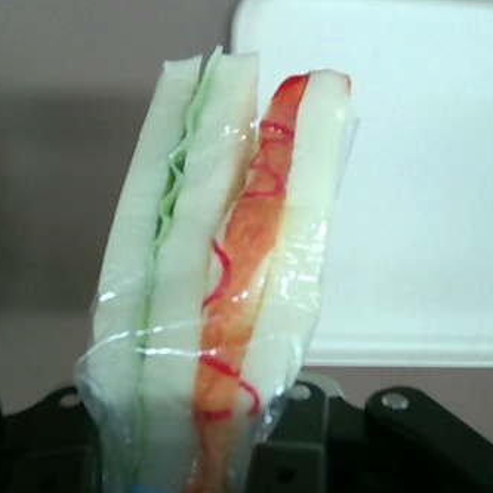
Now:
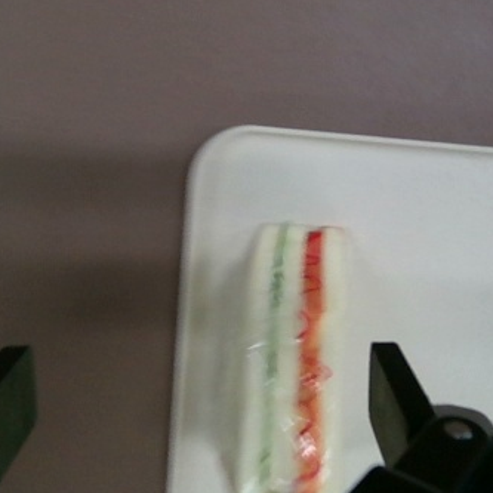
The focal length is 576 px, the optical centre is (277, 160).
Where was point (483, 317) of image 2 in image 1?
out of view
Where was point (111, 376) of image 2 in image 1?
hidden
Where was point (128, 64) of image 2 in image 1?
out of view
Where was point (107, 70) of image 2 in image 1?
out of view
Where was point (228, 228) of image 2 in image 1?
[268, 74]
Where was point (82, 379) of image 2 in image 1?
hidden
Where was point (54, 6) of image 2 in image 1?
out of view
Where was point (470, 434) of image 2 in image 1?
on the gripper
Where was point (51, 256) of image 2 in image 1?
[106, 105]
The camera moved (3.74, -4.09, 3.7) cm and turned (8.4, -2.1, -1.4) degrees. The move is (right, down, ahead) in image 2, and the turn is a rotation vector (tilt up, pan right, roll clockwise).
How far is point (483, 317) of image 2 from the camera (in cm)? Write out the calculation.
Same point in image 1: out of view, so can't triangulate
Depth by eye ~ 34.8 cm
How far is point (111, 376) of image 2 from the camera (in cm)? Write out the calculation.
Same point in image 1: hidden, so can't triangulate
Depth by eye ~ 34.9 cm
